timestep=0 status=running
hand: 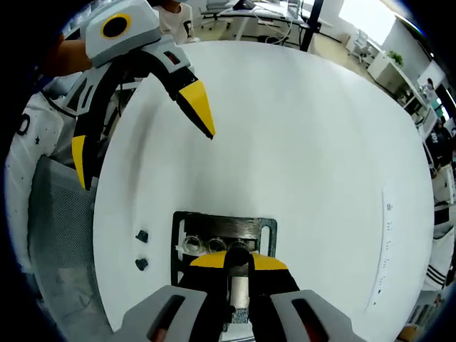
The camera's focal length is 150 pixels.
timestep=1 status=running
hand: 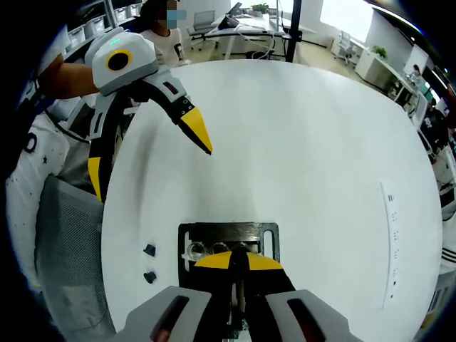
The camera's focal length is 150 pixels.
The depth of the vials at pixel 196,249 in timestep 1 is 5.8 in.
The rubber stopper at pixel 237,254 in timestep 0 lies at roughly 4.4 in from the camera.
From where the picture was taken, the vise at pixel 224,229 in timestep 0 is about 5.6 in away.
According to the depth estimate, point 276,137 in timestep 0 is 8.8 in from the camera.
